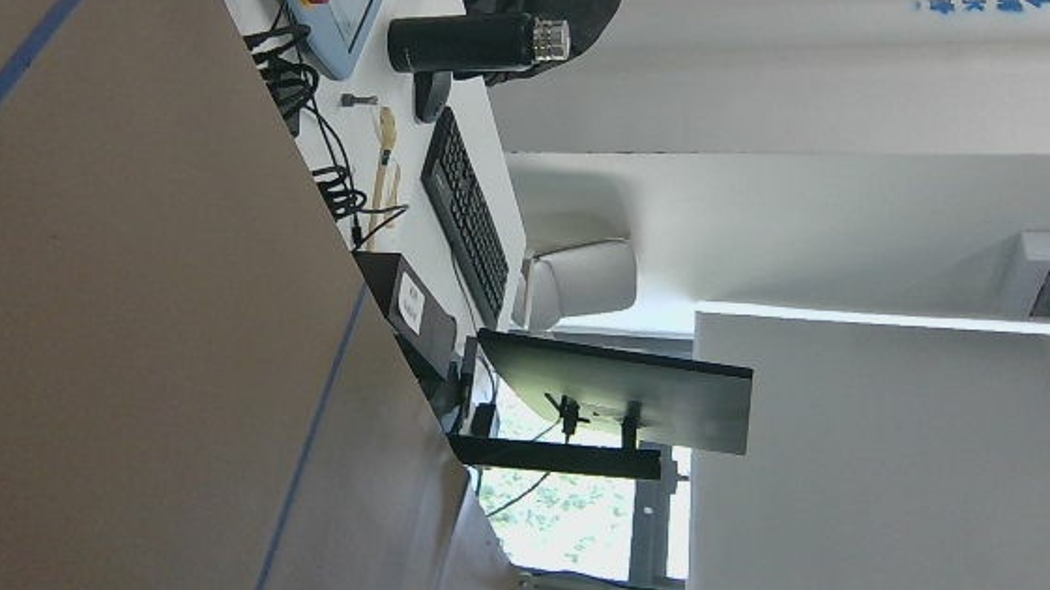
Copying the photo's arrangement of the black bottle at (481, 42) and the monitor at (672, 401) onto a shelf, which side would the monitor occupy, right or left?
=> right
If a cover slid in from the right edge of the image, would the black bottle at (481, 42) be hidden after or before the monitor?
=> after
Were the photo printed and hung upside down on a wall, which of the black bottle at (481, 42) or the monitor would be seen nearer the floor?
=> the black bottle
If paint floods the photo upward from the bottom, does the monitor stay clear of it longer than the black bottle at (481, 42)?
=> no
